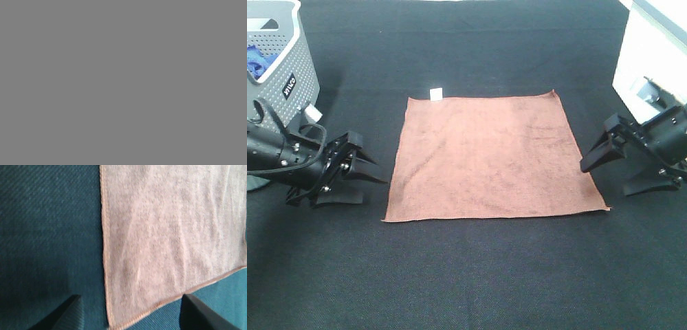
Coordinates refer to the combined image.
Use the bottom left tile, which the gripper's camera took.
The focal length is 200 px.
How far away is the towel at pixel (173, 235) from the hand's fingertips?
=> 0.122 meters
